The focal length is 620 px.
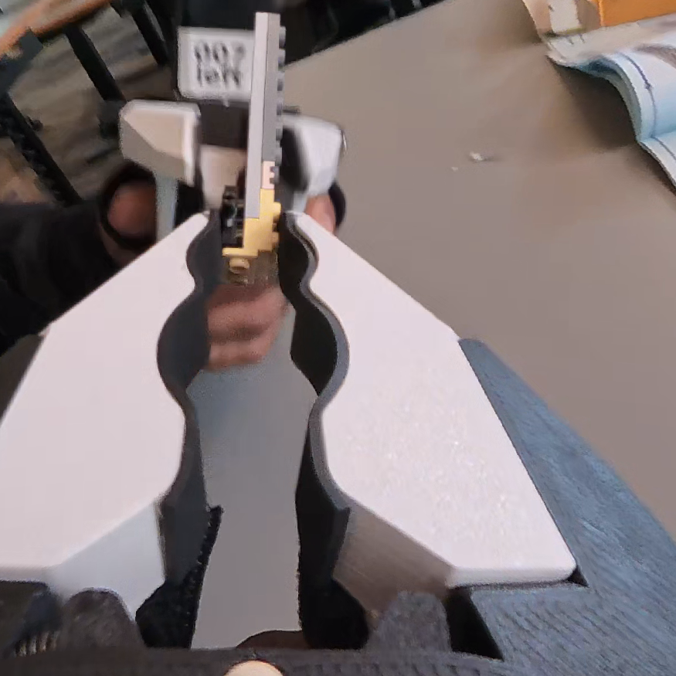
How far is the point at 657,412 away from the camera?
0.259 m

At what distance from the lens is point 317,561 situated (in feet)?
0.747

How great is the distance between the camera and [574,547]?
2.91 inches

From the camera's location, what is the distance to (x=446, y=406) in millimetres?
88

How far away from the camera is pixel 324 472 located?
0.077 metres

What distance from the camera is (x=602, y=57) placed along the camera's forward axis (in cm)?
37.1

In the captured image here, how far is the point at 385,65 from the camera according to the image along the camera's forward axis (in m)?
0.558

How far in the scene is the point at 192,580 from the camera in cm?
26.7
